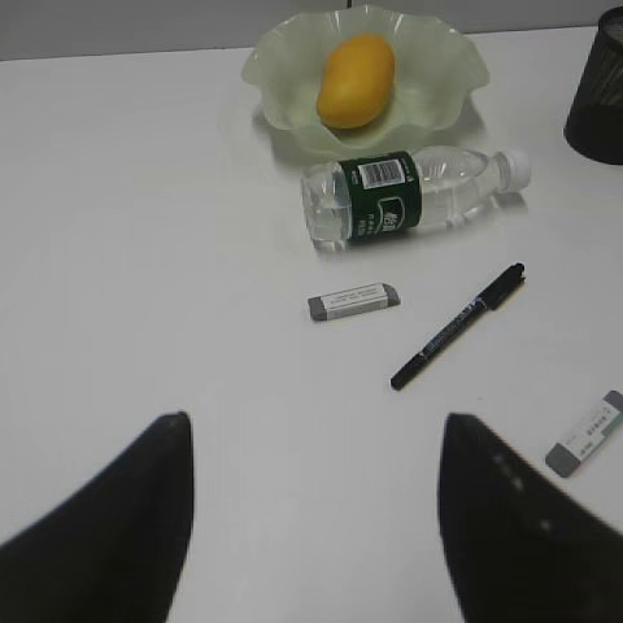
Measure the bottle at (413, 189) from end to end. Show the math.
True size ≈ 17.3 cm
Endpoints: (304, 204), (528, 174)
Size in pixels = √((528 − 304)² + (204 − 174)²) = 226 px
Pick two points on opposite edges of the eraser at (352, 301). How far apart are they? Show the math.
True size ≈ 6.4 cm
Endpoints: (311, 310), (396, 292)
Size in pixels = √((396 − 311)² + (310 − 292)²) = 87 px
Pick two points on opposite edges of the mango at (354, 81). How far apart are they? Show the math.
True size ≈ 6.3 cm
Endpoints: (325, 74), (391, 90)
Size in pixels = √((391 − 325)² + (90 − 74)²) = 68 px
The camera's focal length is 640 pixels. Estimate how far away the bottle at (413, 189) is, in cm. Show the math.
Depth = focal length × true size / size in pixels = 640 × 17.3 / 226 = 49.0 cm
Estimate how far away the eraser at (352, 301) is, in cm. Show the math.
Depth = focal length × true size / size in pixels = 640 × 6.4 / 87 = 47.1 cm
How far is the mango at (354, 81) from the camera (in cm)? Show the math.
Depth = focal length × true size / size in pixels = 640 × 6.3 / 68 = 59.3 cm
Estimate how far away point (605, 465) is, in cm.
37.1
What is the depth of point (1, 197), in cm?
54.0
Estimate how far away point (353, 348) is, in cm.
42.9
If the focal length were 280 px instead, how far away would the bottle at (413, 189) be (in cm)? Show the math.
Depth = focal length × true size / size in pixels = 280 × 17.3 / 226 = 21.4 cm
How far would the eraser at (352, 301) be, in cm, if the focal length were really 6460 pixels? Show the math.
Depth = focal length × true size / size in pixels = 6460 × 6.4 / 87 = 475.2 cm
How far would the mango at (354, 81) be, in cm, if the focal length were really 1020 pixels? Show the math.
Depth = focal length × true size / size in pixels = 1020 × 6.3 / 68 = 94.5 cm
